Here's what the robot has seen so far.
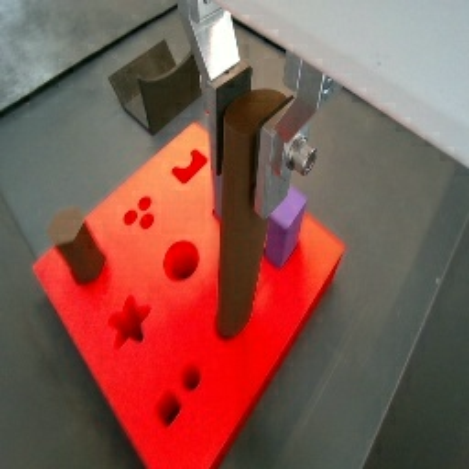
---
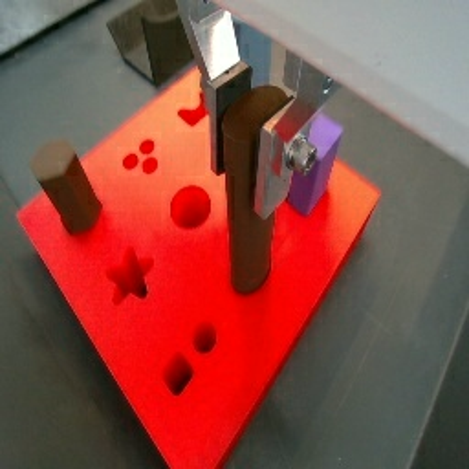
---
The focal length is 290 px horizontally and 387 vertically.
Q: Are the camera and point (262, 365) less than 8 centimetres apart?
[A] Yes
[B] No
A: B
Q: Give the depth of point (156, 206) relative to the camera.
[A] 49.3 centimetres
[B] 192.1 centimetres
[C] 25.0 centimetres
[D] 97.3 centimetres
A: C
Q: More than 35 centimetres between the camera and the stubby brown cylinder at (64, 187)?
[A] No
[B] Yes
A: A
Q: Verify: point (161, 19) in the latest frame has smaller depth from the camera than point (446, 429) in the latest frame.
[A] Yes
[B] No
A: B
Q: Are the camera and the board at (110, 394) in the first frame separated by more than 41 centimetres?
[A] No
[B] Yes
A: A
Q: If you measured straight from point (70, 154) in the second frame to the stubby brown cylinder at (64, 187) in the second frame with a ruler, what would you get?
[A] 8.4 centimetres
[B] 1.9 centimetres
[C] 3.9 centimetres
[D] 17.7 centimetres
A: B
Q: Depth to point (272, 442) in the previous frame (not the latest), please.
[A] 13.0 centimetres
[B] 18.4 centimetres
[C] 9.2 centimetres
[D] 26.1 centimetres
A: D
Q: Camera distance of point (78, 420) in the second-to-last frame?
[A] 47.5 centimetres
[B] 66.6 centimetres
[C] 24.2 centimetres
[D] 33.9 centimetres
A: C
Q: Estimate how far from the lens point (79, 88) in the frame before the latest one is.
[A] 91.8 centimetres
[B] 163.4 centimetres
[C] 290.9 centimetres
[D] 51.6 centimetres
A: D
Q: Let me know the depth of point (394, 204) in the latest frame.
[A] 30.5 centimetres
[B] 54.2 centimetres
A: A
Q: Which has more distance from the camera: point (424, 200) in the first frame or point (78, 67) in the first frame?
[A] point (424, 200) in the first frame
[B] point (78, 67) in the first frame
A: B
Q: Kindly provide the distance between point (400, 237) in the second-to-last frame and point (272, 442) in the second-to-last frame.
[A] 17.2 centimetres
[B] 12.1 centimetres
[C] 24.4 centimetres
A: C
